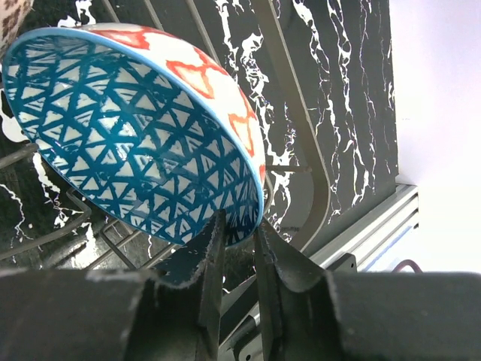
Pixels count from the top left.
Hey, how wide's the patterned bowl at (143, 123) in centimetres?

10.6 cm

